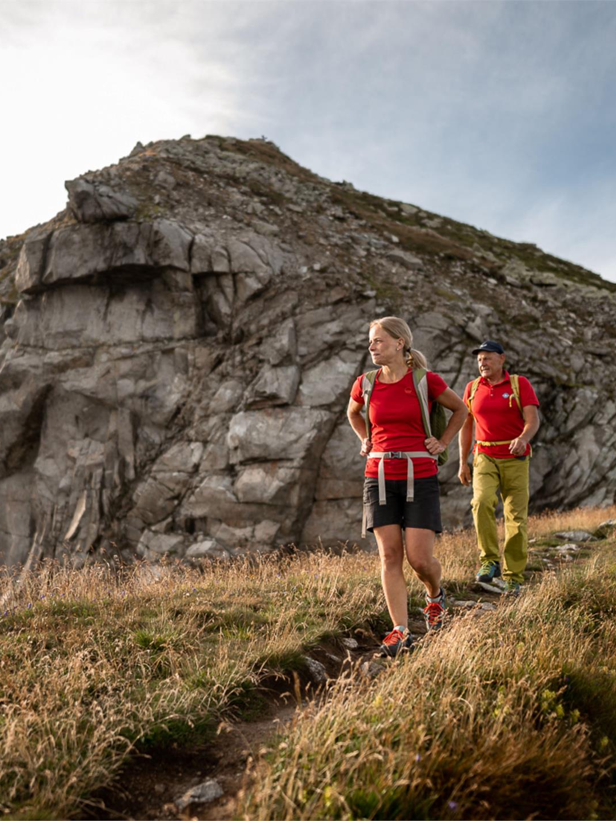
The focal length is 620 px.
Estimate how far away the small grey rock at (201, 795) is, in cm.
337.7
